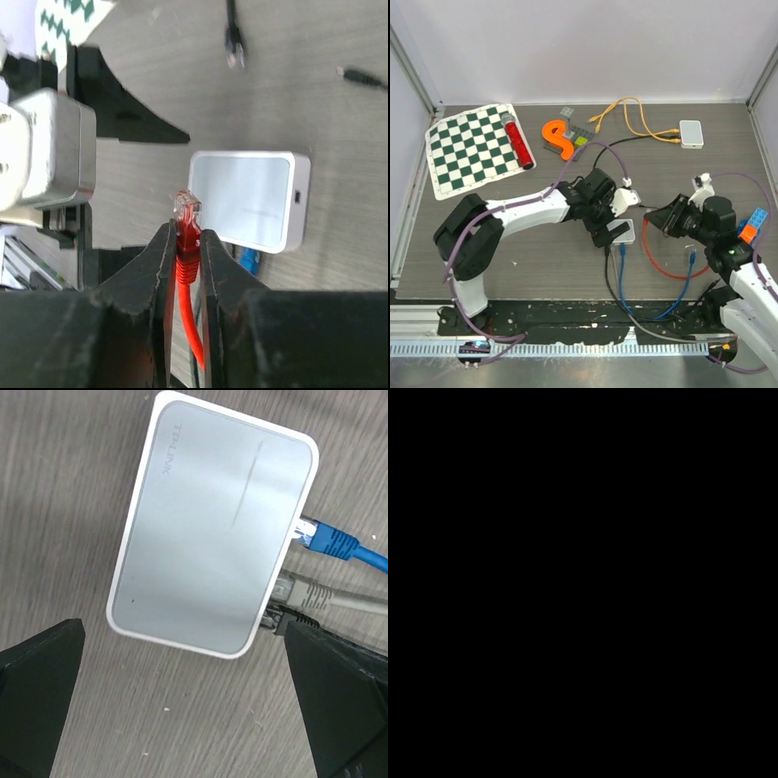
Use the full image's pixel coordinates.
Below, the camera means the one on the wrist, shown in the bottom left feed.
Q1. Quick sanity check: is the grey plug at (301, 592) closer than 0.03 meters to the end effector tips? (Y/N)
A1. N

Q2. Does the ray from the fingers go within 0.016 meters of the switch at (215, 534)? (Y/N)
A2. N

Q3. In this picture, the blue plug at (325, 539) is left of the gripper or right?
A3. right

